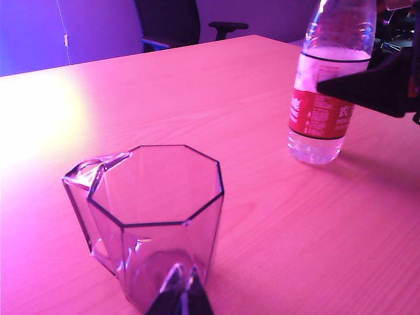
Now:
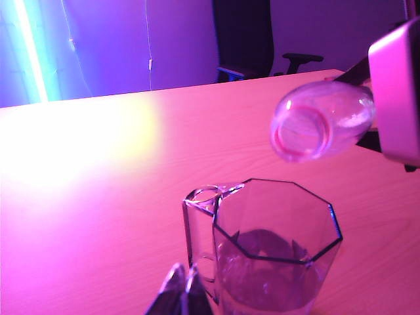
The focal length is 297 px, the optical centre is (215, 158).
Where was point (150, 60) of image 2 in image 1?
[66, 36]
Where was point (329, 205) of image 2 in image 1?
[216, 163]
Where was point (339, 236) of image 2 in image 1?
[221, 190]
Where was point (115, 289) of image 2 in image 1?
[10, 284]
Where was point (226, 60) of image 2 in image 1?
[150, 31]
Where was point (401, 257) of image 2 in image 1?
[305, 206]
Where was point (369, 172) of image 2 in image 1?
[281, 131]
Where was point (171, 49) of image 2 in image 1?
[88, 21]
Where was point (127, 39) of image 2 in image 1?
[34, 11]
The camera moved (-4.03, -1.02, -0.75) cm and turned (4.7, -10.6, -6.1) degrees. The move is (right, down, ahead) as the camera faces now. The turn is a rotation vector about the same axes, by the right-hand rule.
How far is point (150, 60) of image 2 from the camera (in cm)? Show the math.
Same point in image 1: (66, 36)
Lens distortion: small
With the camera's turn undone = (66, 36) rotated by (-4.7, 10.6, 6.1) degrees = (144, 60)
Shift in x = 144 − 150 = -6 px, too small to triangulate
Depth ≈ 184.7 cm
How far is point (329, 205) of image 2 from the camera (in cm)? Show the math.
Same point in image 1: (216, 163)
Lens distortion: small
With the camera's turn undone = (216, 163) rotated by (-4.7, 10.6, 6.1) degrees = (270, 191)
Shift in x = 270 − 329 = -59 px
Pixels from centre = 270 − 215 = 55 px
Depth = (focal length × move right − pixels from centre × move ahead) / shift = (297 × (-4.03) − 55 × (-0.75)) / (-59) = (-1196.91 − (-41.25)) / (-59) = -1155.66 / (-59) = 19.6 cm
